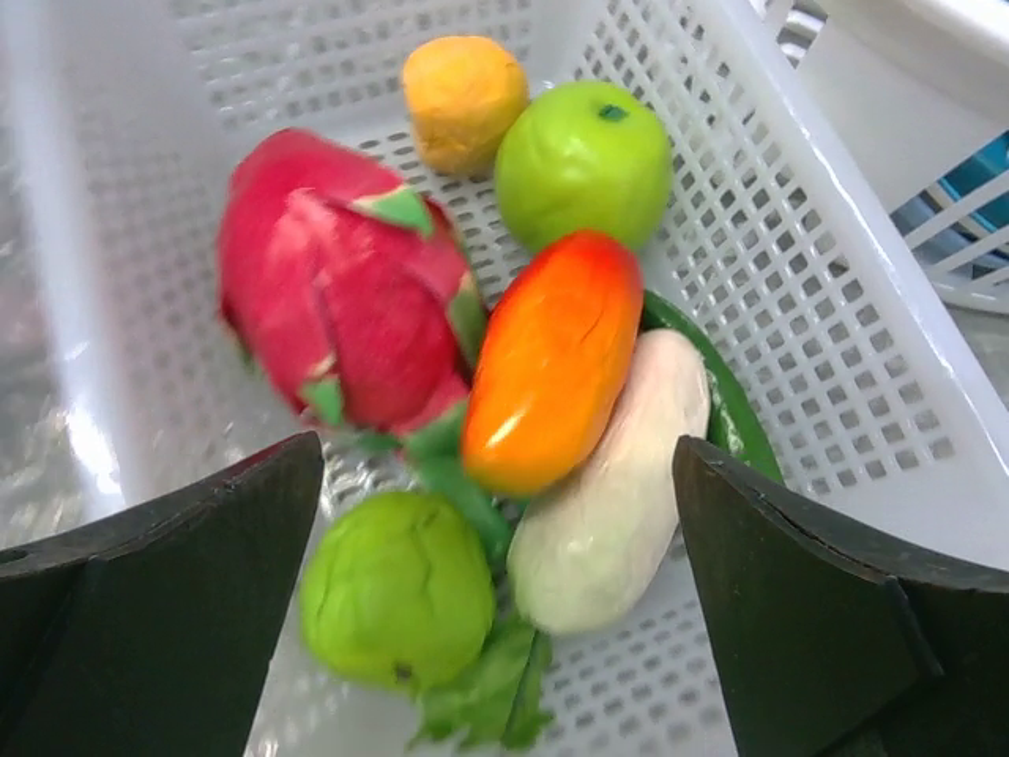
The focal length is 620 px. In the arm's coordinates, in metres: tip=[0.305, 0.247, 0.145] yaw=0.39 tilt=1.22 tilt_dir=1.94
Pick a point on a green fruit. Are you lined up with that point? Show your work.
Green fruit: pixel (398, 590)
Spot straight below the gripper: (490, 493)
Gap right in the image ≈ -0.028 m
Gap up in the image ≈ -0.032 m
Image right, in the arm's axes = (cos(yaw), sin(yaw)) = (cos(0.39), sin(0.39)) = (0.925, 0.380)
Image up, in the arm's axes = (-sin(yaw), cos(yaw)) = (-0.380, 0.925)
Move = gap right × image right + gap up × image up = -0.028 × (0.925, 0.380) + (-0.032) × (-0.380, 0.925) = (-0.014, -0.040) m
New position = tip + move = (0.305, 0.247) + (-0.014, -0.040) = (0.291, 0.207) m
Length of the move = √((-0.014)² + (-0.040)²) = 0.042 m
Lined up (within 0.02 m)? 0.042 ≥ 0.02, so no
